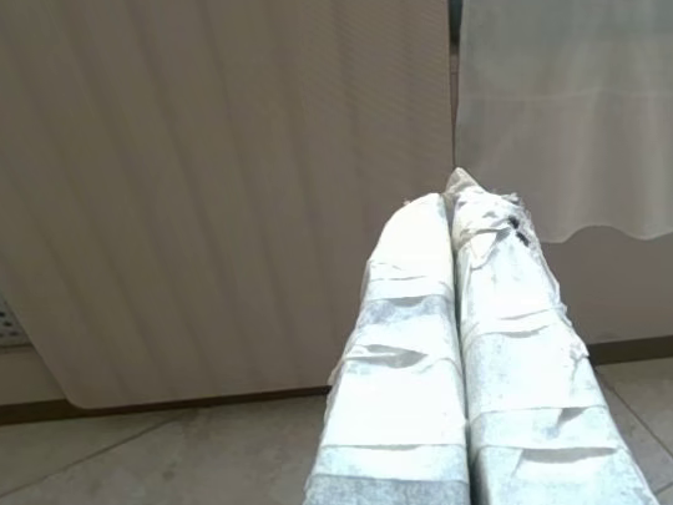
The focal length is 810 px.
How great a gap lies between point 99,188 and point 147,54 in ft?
0.43

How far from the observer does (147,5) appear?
536mm

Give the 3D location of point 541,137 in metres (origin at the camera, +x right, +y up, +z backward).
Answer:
(0.159, 0.088, -0.607)

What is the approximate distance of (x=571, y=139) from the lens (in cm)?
61.1

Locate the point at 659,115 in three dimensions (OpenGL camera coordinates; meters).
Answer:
(0.253, 0.107, -0.607)

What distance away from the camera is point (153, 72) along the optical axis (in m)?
0.57

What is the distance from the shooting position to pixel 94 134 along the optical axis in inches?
23.98

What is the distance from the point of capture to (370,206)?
2.176ft

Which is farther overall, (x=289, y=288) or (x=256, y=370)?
(x=256, y=370)

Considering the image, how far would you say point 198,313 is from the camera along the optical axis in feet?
2.46

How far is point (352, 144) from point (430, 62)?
9.1 centimetres

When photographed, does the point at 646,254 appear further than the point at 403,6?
Yes

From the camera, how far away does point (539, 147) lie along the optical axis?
61.2 cm

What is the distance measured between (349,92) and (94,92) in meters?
0.18

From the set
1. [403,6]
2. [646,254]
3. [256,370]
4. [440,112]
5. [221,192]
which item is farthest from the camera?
[256,370]

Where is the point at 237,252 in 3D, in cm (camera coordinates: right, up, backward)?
(-8.5, -0.1, -70.0)

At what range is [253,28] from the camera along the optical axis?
54.7 centimetres

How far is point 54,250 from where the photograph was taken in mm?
687

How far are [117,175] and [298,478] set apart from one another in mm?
363

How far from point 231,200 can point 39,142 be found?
150mm

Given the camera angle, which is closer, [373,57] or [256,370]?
[373,57]

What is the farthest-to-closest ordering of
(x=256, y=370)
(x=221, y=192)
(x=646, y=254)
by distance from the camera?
(x=256, y=370), (x=646, y=254), (x=221, y=192)

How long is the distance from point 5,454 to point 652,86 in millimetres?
749
